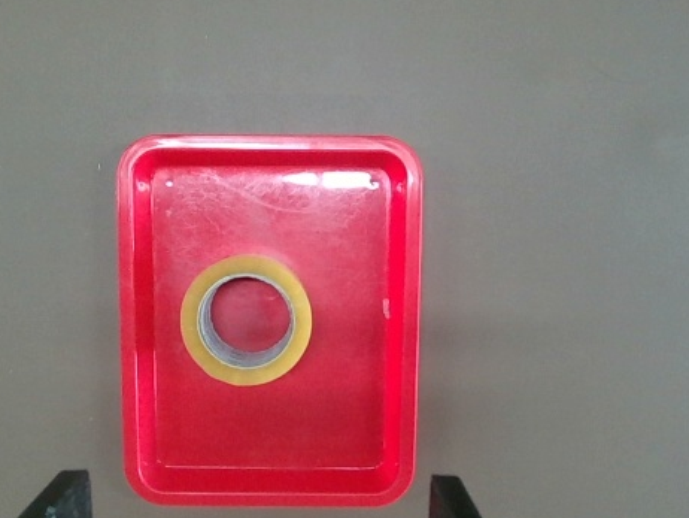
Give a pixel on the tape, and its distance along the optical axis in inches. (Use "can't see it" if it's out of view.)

(x=248, y=370), 19 in

